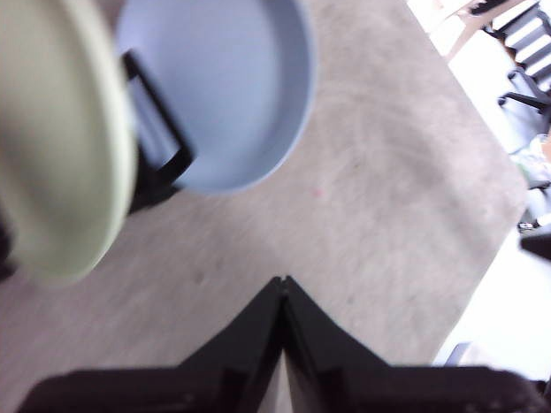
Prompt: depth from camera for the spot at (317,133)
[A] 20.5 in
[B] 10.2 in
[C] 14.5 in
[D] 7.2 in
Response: [A]

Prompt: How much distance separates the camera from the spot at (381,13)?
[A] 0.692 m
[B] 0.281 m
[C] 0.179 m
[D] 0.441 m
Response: [A]

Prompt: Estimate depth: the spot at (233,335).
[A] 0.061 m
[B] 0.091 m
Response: [B]

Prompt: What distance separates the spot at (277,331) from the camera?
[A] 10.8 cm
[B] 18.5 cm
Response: [A]

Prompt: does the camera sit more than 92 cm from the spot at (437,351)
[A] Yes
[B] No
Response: [B]

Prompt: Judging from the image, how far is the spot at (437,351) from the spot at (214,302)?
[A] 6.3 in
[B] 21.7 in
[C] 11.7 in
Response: [C]

